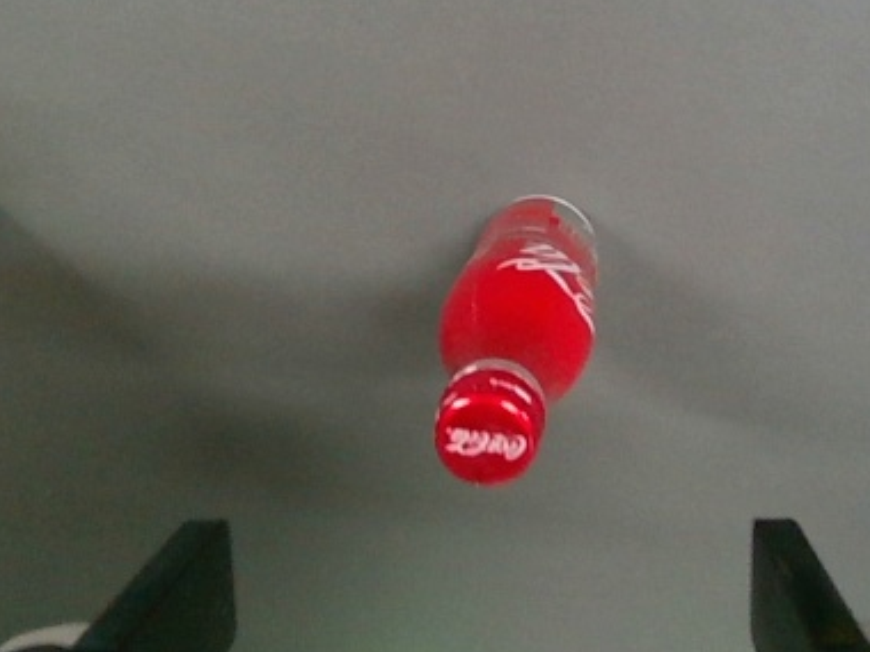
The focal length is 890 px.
* **Euclidean distance to the bottle at <518, 307> from fingertips:** 122 mm.
